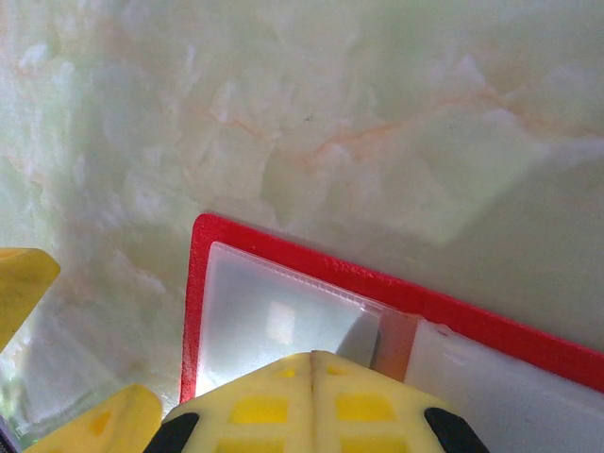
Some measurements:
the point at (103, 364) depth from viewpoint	17.5 centimetres
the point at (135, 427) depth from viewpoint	9.6 centimetres
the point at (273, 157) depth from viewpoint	9.9 centimetres
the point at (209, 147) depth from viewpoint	11.3 centimetres
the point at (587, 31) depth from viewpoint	6.0 centimetres
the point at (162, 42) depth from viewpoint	11.8 centimetres
